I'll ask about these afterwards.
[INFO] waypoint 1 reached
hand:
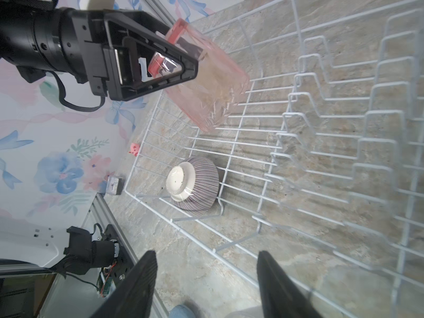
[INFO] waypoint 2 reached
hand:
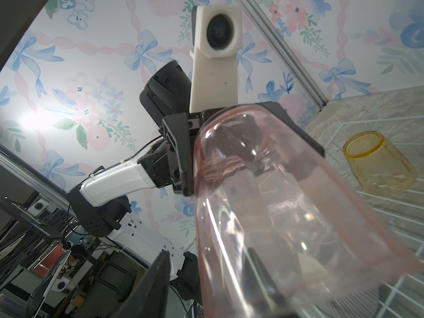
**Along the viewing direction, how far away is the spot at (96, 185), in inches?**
Approx. 13.1 inches

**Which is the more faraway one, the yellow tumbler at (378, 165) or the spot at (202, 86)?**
The yellow tumbler at (378, 165)

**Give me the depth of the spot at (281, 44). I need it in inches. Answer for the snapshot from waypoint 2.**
Approx. 28.3 inches

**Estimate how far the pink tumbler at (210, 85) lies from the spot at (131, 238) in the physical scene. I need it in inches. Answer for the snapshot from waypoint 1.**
Approx. 18.1 inches

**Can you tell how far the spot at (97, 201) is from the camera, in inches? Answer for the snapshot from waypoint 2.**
Approx. 13.9 inches

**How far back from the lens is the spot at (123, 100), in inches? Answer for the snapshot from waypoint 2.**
Approx. 25.8 inches

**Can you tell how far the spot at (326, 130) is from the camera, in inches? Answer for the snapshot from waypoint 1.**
Approx. 10.6 inches

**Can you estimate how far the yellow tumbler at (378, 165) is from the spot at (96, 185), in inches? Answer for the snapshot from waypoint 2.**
Approx. 19.8 inches

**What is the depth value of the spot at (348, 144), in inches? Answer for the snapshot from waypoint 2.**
Approx. 14.2 inches

